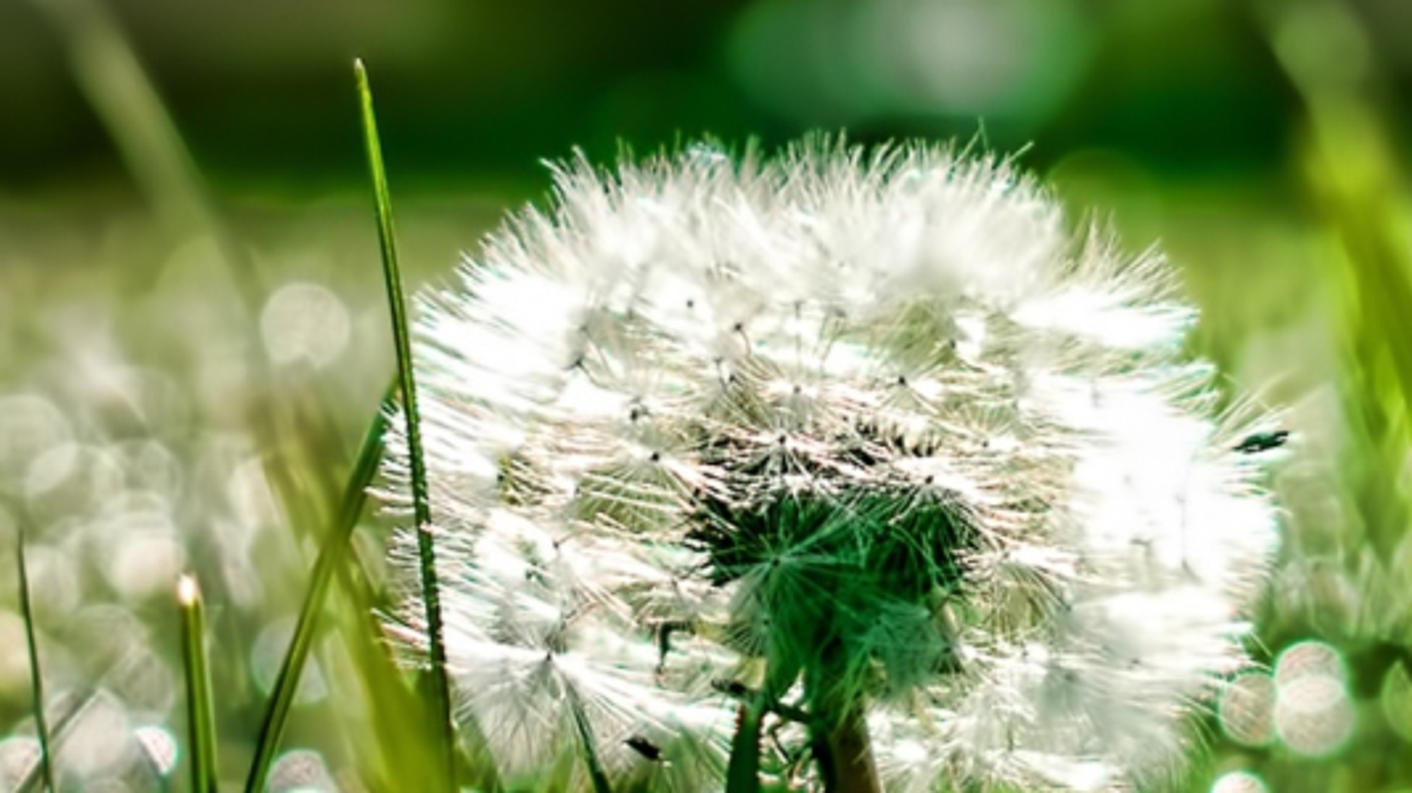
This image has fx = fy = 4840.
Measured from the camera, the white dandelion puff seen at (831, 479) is 8.4 inches away.
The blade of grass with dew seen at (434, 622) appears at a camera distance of 8.8 inches.
